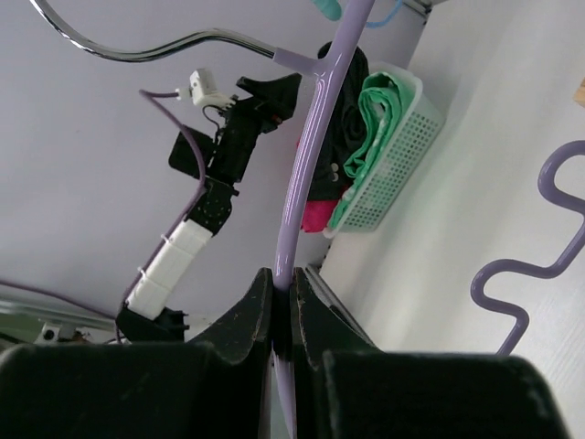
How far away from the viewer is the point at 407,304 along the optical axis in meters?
0.627

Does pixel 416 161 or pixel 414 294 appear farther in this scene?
pixel 416 161

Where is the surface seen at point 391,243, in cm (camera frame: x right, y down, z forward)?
(19.8, 4.2, 71.4)

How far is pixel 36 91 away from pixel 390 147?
28.41 inches

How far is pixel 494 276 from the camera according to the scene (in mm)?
487

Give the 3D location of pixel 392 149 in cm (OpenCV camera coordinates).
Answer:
(18.0, -13.1, 64.3)

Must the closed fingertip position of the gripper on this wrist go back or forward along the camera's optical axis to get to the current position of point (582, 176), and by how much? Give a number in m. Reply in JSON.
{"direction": "forward", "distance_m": 0.272}

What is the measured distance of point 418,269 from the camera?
0.626 meters

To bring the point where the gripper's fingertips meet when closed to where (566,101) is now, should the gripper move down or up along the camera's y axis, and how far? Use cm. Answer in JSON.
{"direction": "up", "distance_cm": 18.0}

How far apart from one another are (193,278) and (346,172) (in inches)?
21.14

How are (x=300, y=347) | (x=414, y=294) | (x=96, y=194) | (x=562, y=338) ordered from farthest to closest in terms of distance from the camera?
(x=96, y=194) > (x=414, y=294) > (x=562, y=338) > (x=300, y=347)

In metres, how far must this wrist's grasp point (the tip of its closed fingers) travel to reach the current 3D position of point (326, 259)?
0.800

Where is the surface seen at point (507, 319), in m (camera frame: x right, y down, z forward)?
(0.276, 0.124, 0.454)

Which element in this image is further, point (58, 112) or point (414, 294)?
point (58, 112)

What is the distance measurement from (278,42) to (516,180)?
23.73 inches

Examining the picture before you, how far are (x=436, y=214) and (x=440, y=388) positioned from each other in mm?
639

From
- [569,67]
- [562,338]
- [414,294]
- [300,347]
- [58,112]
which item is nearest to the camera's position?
[300,347]

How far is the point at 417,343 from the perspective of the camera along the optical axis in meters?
0.581

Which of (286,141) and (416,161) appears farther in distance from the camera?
(286,141)

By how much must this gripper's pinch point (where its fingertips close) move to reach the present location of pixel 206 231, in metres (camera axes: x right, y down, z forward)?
(-0.135, -0.005, 0.428)

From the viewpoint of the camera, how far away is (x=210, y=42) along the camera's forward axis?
791 millimetres

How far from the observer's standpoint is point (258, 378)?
45 millimetres

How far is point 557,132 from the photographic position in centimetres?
46.6

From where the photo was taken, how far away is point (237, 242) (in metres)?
0.968

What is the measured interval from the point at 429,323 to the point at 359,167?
11.42 inches

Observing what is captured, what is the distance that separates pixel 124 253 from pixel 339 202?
0.555m

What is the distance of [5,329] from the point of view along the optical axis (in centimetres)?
84.3
